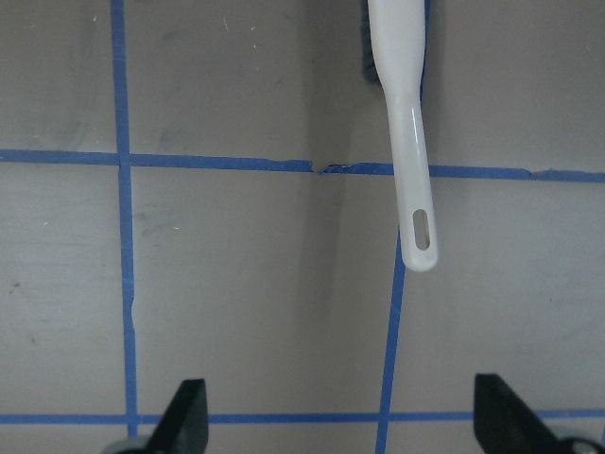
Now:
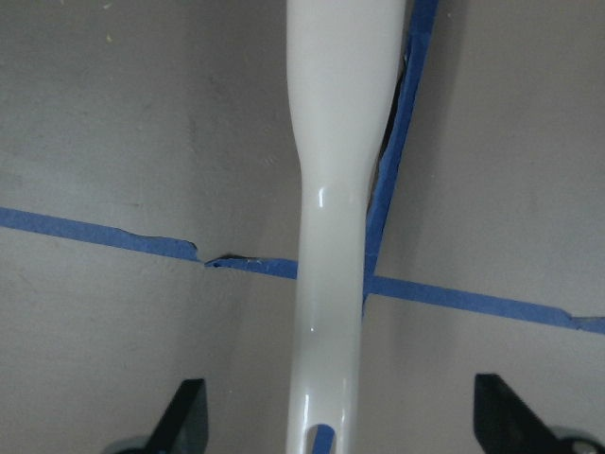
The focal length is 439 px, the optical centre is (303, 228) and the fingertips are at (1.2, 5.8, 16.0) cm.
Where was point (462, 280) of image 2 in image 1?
[466, 159]
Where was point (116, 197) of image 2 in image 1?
[263, 140]
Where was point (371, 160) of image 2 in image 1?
[418, 81]
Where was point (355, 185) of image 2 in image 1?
[414, 94]
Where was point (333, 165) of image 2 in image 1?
[402, 85]
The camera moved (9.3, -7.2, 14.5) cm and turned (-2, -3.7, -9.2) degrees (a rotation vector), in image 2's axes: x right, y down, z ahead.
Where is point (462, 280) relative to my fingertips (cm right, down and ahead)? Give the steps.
Match in image 1: (466, 159)
Lens distortion: small
With the camera's turn undone = (466, 159) rotated by (2, 3.7, 9.2) degrees = (511, 171)
Disparity in y = 171 - 280 = -109 px
Pixels from centre = 171 - 228 = -57 px
Depth = (focal length * move down - pixels from centre * move ahead) / disparity = (439 * (-7.2) - (-57) * 14.5) / (-109) = (-3160.8 - (-826.5)) / (-109) = -2334.3 / (-109) = 21.4 cm
Right of the camera = (x - centre x) * depth / focal length = (462 - 303) * 21.4 / 439 = 7.8 cm
Down from the camera = (y - centre y) * depth / focal length = (280 - 228) * 21.4 / 439 = 2.5 cm
From the fingertips = (right, down, depth) - fingertips = (7.8, 2.5, 21.4) - (1.2, 5.8, 16.0) = (6.6, -3.3, 5.4) cm
If I closed now, would that point be between the fingertips? no
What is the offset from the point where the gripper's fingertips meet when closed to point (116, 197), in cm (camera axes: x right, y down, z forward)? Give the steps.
Match in image 1: (263, 140)
Lens distortion: small
With the camera's turn undone = (263, 140) rotated by (2, 3.7, 9.2) degrees = (307, 121)
Disparity in x = 307 - 116 = 191 px
Pixels from centre = 307 - 303 = 4 px
Depth = (focal length * move right - pixels from centre * move ahead) / disparity = (439 * 9.3 - 4 * 14.5) / 191 = (4082.7 - 58) / 191 = 4024.7 / 191 = 21.1 cm
Right of the camera = (x - centre x) * depth / focal length = (116 - 303) * 21.1 / 439 = -9.0 cm
Down from the camera = (y - centre y) * depth / focal length = (197 - 228) * 21.1 / 439 = -1.5 cm
From the fingertips = (right, down, depth) - fingertips = (-9.0, -1.5, 21.1) - (1.2, 5.8, 16.0) = (-10.2, -7.3, 5.1) cm
If I closed now, would that point be between the fingertips? no
